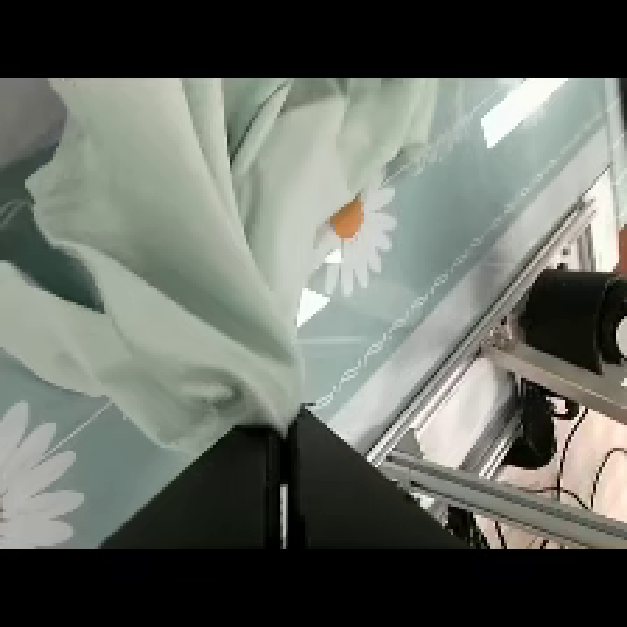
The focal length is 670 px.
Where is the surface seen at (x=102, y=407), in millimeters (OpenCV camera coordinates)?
(-101, 44, 359)

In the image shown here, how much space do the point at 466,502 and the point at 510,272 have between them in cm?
28.3

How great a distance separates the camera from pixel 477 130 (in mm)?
608

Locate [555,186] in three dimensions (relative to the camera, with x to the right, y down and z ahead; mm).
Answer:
(290, -152, 740)

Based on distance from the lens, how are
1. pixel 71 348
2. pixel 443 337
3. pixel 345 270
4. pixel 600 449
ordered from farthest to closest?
pixel 600 449 → pixel 443 337 → pixel 345 270 → pixel 71 348

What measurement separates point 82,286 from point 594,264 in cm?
68.6

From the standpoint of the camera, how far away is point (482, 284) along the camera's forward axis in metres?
0.646

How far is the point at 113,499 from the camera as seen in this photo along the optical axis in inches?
14.65

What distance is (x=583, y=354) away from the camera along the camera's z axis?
25.25 inches

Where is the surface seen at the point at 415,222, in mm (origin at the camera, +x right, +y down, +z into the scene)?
(102, -84, 553)

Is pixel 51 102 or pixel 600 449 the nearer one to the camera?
pixel 51 102

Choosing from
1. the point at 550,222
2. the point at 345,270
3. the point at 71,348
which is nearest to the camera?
the point at 71,348

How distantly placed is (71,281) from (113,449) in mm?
96

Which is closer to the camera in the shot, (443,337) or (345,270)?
(345,270)

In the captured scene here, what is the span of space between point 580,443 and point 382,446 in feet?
1.481

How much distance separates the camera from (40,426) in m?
0.335

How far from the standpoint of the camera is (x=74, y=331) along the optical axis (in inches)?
12.47

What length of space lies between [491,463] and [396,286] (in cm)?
25.4

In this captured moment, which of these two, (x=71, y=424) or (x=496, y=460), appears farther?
(x=496, y=460)

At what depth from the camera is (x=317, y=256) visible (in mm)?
470

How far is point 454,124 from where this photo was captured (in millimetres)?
580

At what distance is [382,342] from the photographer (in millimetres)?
538

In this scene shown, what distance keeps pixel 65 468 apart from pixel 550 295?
0.498m
